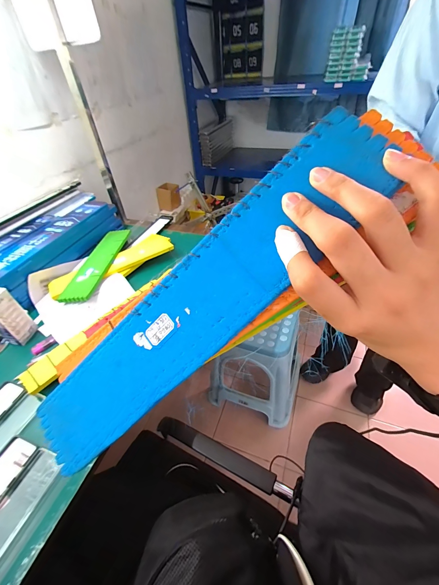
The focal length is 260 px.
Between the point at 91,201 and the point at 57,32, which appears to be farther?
the point at 91,201

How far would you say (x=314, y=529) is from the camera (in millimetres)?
344

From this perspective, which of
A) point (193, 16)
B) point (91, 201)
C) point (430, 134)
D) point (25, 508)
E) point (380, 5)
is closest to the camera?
point (25, 508)

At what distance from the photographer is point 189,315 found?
0.194 meters

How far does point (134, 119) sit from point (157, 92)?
0.277 m

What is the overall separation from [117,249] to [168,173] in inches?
40.14

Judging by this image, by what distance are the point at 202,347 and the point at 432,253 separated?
156mm

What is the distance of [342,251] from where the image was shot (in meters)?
0.140

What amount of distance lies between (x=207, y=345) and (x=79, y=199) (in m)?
0.964

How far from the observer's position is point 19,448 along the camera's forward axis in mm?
415

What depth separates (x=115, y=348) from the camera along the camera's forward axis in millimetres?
215

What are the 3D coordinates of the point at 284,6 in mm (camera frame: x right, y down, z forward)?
(390, -1716, 1557)

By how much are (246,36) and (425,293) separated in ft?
7.577

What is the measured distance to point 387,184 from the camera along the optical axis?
160 mm

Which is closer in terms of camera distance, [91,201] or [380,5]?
[91,201]

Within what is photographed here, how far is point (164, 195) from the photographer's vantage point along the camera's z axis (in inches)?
59.83

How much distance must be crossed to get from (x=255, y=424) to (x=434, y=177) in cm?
120.3

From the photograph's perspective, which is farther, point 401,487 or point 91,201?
point 91,201

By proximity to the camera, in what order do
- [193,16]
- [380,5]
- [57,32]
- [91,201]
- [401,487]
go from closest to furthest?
[401,487], [57,32], [91,201], [380,5], [193,16]

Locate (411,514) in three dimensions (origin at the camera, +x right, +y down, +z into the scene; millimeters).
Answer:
(182, 210, 245)

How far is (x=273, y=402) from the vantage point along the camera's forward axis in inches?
41.49

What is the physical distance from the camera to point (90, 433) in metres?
0.212

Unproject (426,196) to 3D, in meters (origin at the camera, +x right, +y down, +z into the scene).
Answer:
(0.117, -0.054, 0.147)
